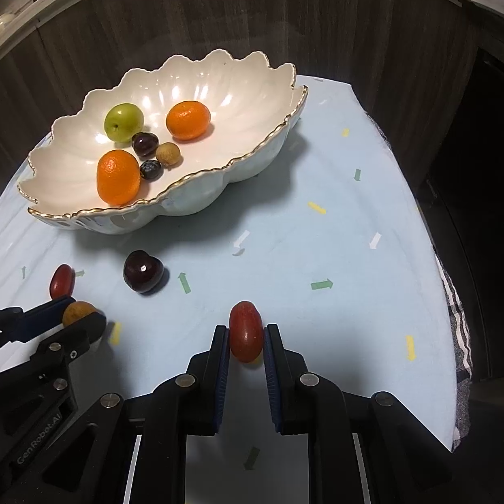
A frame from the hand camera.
<question>If the camera focused exactly on the dark cherry at (145,143), would the oblong red fruit at (246,332) be blurred because it lies in front of the focus or behind the focus?</question>
<answer>In front of the focus</answer>
<question>If the arm slides the dark blueberry-like fruit at (151,169) to the left in the image, does that move it toward or away from the oblong red fruit at (246,332)?</question>
<answer>Away from</answer>
<question>Turn the image a quarter turn counterclockwise. Which of the dark cherry at (145,143) or the oblong red fruit at (246,332) would then be further right?</question>
<answer>The oblong red fruit</answer>
<question>In the camera image, is it false that the dark blueberry-like fruit at (151,169) isn't on the oblong red fruit at (246,332)'s right?</question>
<answer>No</answer>
<question>Towing the dark blueberry-like fruit at (151,169) and the oblong red fruit at (246,332) away from the lens together, is the dark blueberry-like fruit at (151,169) the trailing one?</question>
<answer>No</answer>
